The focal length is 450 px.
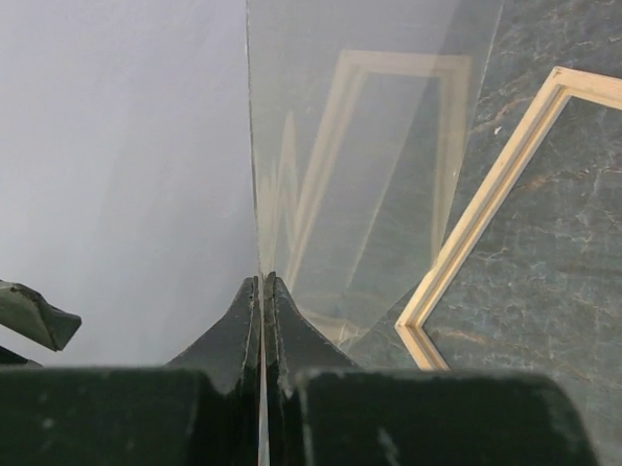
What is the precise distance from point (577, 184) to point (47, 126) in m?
0.648

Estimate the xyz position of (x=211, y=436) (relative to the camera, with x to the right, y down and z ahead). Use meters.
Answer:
(-0.010, 0.019, 0.042)

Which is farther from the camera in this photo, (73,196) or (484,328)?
(73,196)

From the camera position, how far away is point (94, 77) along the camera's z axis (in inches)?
24.10

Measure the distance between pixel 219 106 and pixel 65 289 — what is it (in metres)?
0.377

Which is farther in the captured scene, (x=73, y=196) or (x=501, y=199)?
(x=73, y=196)

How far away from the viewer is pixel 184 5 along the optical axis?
0.626 meters

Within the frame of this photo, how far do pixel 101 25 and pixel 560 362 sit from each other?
66.7 centimetres

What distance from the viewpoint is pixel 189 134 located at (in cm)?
67.9

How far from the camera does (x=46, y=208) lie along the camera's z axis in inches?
25.07

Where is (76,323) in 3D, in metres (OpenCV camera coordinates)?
(-0.136, 0.052, 0.249)

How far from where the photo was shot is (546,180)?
1.516 ft

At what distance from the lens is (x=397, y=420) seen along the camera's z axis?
3.2 centimetres

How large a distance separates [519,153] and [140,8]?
0.522 meters

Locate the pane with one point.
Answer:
[350,139]

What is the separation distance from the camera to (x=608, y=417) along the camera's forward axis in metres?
0.358

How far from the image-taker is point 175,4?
621mm

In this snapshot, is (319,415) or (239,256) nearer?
(319,415)
